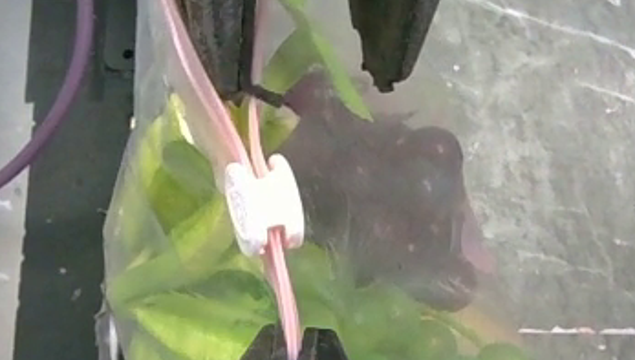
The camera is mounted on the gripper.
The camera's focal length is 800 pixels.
(1) Depth to the spot at pixel [496, 315], please. (in millimetres)
Solution: 421 millimeters
(2) Depth to the spot at pixel [617, 201], please. (in millimetres)
Solution: 435 millimeters
(3) Depth to the spot at pixel [438, 46], please. (in millimetres)
Solution: 464 millimeters
(4) Depth to the spot at pixel [489, 24], please. (in millimetres)
Solution: 466 millimeters
(5) Depth to the spot at pixel [595, 39], please. (in millimetres)
Solution: 462 millimeters
